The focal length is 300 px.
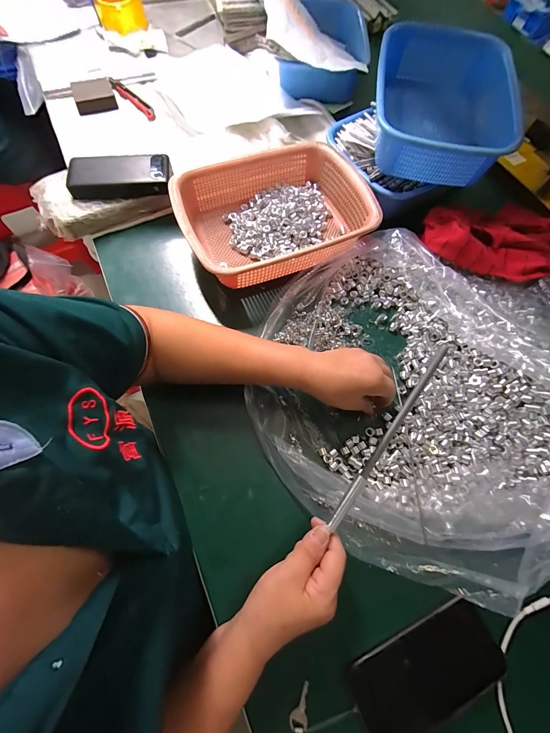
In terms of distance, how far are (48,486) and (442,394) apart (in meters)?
0.428

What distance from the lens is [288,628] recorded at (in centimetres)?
26.3

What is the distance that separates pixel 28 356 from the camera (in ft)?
0.646

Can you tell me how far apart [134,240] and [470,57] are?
63.8cm

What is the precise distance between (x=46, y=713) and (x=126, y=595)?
0.061 m

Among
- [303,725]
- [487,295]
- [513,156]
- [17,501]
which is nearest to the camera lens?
[17,501]

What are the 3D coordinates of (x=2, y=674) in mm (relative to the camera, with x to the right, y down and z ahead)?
(-122, 139, 138)

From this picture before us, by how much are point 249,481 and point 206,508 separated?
2.33 inches

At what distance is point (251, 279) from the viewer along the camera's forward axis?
44.8cm

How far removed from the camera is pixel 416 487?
14.35 inches

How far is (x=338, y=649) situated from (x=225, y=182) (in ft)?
2.156

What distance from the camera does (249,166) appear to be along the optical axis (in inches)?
19.20

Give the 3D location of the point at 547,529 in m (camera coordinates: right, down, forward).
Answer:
(0.292, 0.175, 0.312)

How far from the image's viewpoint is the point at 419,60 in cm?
50.2

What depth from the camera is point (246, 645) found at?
264mm

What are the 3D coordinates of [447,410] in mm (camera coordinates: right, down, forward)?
(234, 60, 397)

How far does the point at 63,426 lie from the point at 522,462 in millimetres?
477

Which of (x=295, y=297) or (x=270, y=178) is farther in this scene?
(x=270, y=178)

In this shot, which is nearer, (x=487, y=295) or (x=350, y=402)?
(x=350, y=402)

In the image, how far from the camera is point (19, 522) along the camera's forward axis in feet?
0.500

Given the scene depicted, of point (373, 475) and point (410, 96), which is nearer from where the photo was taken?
point (373, 475)

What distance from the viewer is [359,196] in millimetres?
476

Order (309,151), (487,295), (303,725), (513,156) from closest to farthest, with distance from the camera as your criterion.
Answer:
(303,725) < (487,295) < (309,151) < (513,156)
